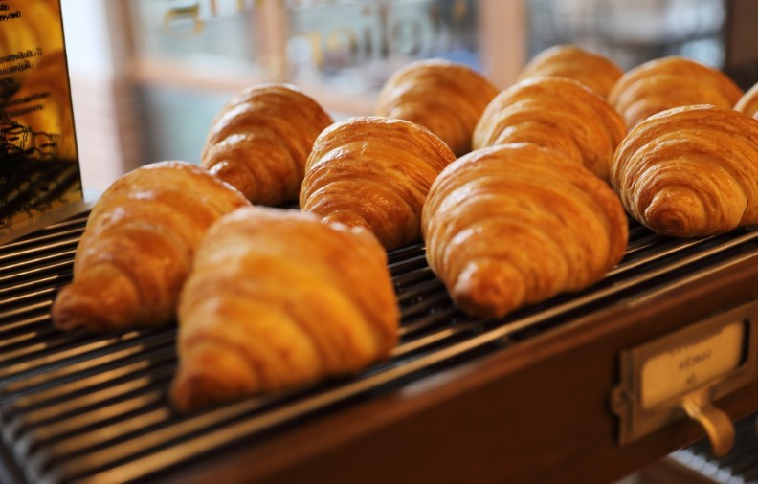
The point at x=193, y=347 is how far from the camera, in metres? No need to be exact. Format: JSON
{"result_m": 0.55}
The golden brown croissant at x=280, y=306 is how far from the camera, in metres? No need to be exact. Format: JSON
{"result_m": 0.55}
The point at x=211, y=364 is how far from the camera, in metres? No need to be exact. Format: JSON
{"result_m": 0.54}
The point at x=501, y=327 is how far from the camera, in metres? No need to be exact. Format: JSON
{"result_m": 0.63}
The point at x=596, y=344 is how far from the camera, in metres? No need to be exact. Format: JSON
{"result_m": 0.61}
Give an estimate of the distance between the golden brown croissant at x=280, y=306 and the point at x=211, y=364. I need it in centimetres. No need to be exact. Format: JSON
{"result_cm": 4}
